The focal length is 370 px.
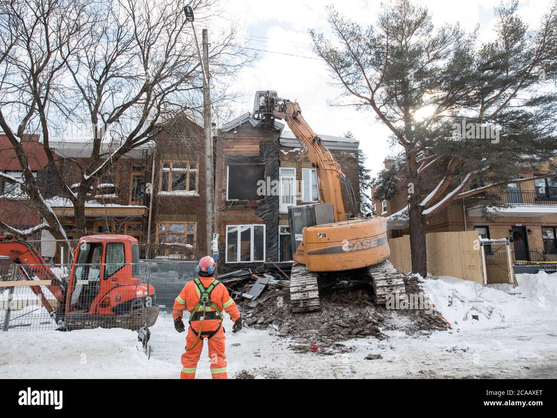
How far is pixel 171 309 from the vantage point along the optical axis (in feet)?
36.5

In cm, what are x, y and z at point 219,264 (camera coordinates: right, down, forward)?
(-285, 268, 1784)

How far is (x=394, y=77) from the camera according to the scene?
14897 millimetres

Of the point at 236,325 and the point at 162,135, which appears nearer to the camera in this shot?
the point at 236,325

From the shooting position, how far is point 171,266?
452 inches

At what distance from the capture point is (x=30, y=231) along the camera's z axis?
11345 millimetres

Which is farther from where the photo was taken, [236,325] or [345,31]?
[345,31]

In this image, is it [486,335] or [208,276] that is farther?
[486,335]

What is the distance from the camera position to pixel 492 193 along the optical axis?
17.6 m

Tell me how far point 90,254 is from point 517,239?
81.3 ft

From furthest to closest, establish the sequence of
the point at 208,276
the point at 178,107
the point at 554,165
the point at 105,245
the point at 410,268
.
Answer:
the point at 410,268
the point at 554,165
the point at 178,107
the point at 105,245
the point at 208,276

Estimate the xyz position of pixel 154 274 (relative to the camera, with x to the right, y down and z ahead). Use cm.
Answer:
(-369, 194, 1107)

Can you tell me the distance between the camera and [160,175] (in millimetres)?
16450

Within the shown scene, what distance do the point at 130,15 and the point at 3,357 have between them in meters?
11.2

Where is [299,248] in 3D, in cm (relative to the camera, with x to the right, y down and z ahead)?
(57, 109, 1022)

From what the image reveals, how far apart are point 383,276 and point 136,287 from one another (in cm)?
574

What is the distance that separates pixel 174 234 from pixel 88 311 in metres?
11.2

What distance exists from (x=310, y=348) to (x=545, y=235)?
23.8 m

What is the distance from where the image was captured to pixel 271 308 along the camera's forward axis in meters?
10.4

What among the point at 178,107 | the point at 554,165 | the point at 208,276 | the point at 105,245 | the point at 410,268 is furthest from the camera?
the point at 410,268

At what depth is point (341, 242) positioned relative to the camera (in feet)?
29.4

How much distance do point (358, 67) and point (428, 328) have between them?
451 inches

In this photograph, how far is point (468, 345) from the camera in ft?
23.6
